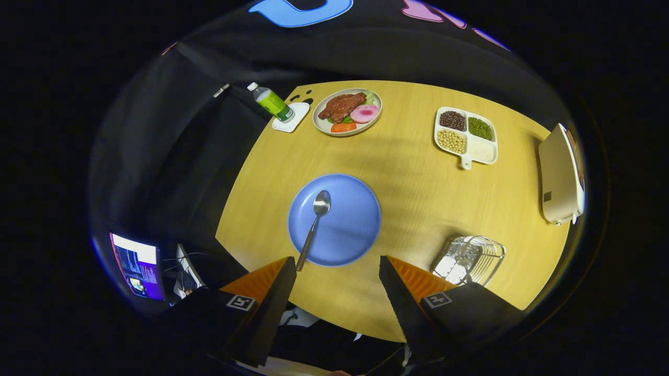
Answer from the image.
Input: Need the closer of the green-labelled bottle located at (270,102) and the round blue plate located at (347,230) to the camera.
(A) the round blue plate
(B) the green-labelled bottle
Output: A
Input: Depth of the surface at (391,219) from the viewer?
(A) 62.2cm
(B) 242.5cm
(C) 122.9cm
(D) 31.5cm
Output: D
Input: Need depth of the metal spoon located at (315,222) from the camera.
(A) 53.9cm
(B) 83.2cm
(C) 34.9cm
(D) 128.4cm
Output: C
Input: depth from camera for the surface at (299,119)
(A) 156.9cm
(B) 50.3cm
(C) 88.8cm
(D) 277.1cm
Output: B
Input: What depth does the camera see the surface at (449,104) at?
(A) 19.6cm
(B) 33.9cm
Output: B
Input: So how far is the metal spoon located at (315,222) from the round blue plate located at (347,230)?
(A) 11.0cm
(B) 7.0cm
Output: B
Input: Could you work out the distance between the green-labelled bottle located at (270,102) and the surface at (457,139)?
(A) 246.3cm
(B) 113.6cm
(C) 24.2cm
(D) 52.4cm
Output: D
